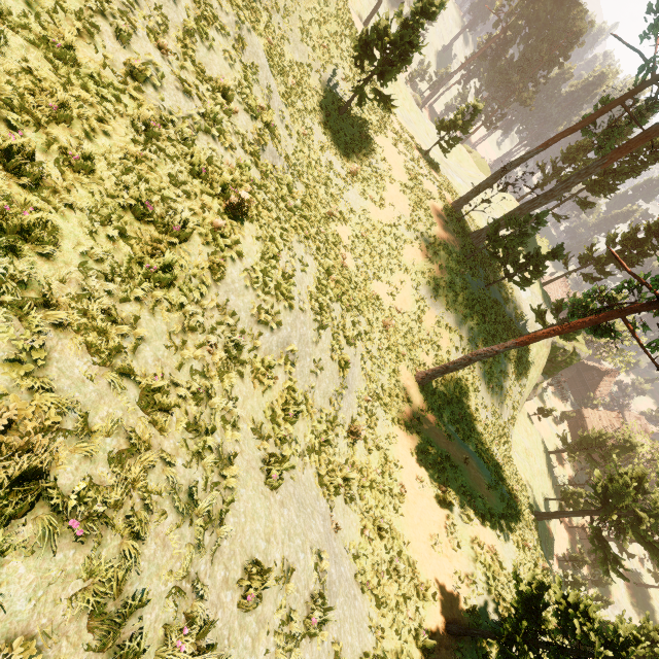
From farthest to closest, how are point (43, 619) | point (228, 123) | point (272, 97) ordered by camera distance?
point (272, 97) > point (228, 123) > point (43, 619)

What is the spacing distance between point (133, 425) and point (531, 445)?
167 ft

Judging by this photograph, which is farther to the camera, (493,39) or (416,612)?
(493,39)

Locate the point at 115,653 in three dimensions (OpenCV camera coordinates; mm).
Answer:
(-1765, 2676, 2723)

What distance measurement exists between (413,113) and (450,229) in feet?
86.5

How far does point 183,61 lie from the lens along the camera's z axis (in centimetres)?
907

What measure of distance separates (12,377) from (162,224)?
4.07 metres

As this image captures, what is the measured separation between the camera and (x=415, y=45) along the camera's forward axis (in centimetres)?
2062

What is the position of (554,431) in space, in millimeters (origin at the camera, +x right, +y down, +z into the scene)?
(41353, 18831, 60562)

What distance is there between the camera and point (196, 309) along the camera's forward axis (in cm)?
621

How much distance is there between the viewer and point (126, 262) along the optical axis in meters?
5.12

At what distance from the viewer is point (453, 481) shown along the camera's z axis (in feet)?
53.3

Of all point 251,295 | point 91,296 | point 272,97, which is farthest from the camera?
point 272,97

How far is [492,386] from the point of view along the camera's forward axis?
2672cm

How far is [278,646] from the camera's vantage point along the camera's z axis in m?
4.94

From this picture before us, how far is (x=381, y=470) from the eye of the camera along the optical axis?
13891 mm

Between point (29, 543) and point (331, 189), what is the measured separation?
21.1m

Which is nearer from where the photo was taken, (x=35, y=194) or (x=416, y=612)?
(x=35, y=194)

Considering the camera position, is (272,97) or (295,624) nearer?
(295,624)

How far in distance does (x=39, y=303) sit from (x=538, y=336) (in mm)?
18172

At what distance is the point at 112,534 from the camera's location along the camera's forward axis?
307cm

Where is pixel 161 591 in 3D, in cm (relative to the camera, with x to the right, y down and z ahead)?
(-169, 263, 330)

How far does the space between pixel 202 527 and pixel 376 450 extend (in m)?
11.2
